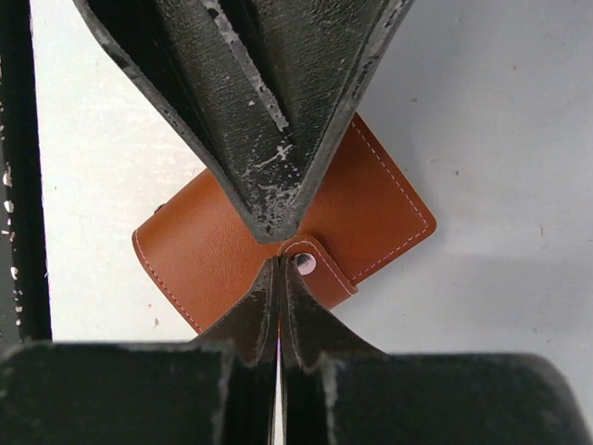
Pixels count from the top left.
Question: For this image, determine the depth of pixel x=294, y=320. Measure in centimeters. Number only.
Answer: 8.9

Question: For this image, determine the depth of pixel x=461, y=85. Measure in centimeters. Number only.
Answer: 16.5

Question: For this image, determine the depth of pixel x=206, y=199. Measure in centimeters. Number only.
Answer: 15.5

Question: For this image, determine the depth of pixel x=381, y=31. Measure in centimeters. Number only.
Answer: 7.3

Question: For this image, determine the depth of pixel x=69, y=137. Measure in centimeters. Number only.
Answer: 17.6

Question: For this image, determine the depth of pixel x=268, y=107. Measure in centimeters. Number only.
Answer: 8.8

